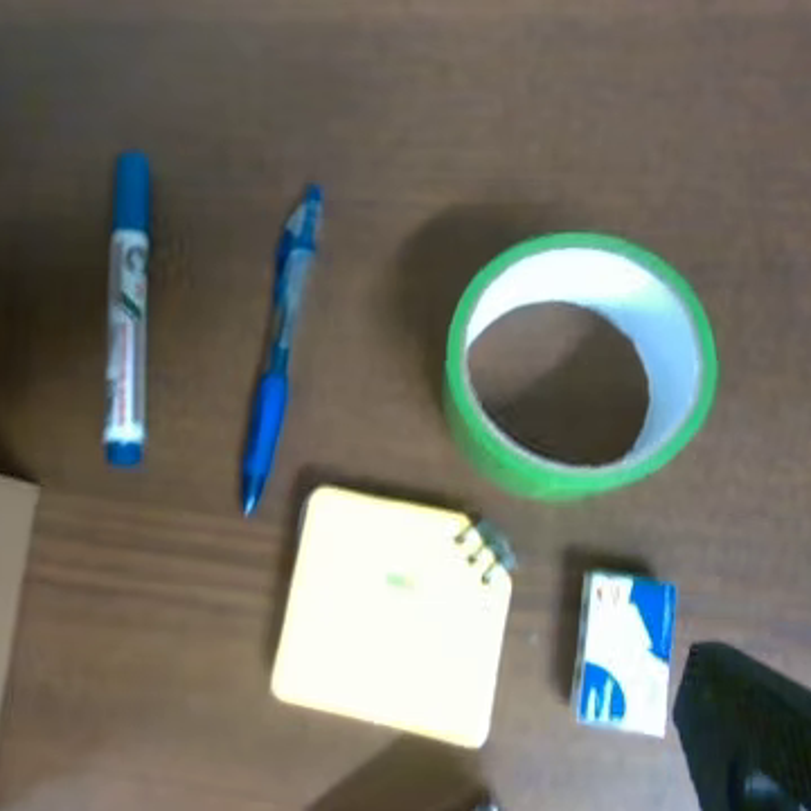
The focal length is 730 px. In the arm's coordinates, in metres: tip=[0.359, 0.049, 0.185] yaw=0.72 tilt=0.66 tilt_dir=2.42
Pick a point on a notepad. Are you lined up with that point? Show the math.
Notepad: at (399, 593)
Spot straight below the gripper: (382, 608)
Offset right in the picture ≈ 0.006 m
Offset up in the picture ≈ 0.005 m
Picture right, in the arm's axes = (cos(yaw), sin(yaw)) = (cos(0.72), sin(0.72)) = (0.752, 0.659)
Picture up, in the arm's axes = (-sin(yaw), cos(yaw)) = (-0.659, 0.752)
Move = offset right × picture right + offset up × picture up = 0.006 × (0.752, 0.659) + 0.005 × (-0.659, 0.752) = (0.001, 0.008) m
Target = tip + move = (0.359, 0.049) + (0.001, 0.008) = (0.360, 0.057) m
Length of the move = √(0.001² + 0.008²) = 0.008 m
Lined up (within 0.02 m)? 0.008 < 0.02, so yes
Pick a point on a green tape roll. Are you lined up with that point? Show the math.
Green tape roll: at (591, 271)
Spot straight below the gripper: (382, 608)
Offset right in the picture ≈ 0.079 m
Offset up in the picture ≈ 0.122 m
Picture right, in the arm's axes = (cos(yaw), sin(yaw)) = (cos(0.72), sin(0.72)) = (0.752, 0.659)
Picture up, in the arm's axes = (-sin(yaw), cos(yaw)) = (-0.659, 0.752)
Move = offset right × picture right + offset up × picture up = 0.079 × (0.752, 0.659) + 0.122 × (-0.659, 0.752) = (-0.021, 0.144) m
Target = tip + move = (0.359, 0.049) + (-0.021, 0.144) = (0.338, 0.193) m
Length of the move = √((-0.021)² + 0.144²) = 0.146 m
Lined up (within 0.02 m)? 0.146 ≥ 0.02, so no
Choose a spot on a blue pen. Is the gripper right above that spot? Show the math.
Blue pen: at (300, 233)
Spot straight below the gripper: (382, 608)
Offset right in the picture ≈ -0.033 m
Offset up in the picture ≈ 0.154 m
Picture right, in the arm's axes = (cos(yaw), sin(yaw)) = (cos(0.72), sin(0.72)) = (0.752, 0.659)
Picture up, in the arm's axes = (-sin(yaw), cos(yaw)) = (-0.659, 0.752)
Move = offset right × picture right + offset up × picture up = -0.033 × (0.752, 0.659) + 0.154 × (-0.659, 0.752) = (-0.126, 0.094) m
Target = tip + move = (0.359, 0.049) + (-0.126, 0.094) = (0.233, 0.143) m
Length of the move = √((-0.126)² + 0.094²) = 0.157 m
Lined up (within 0.02 m)? 0.157 ≥ 0.02, so no
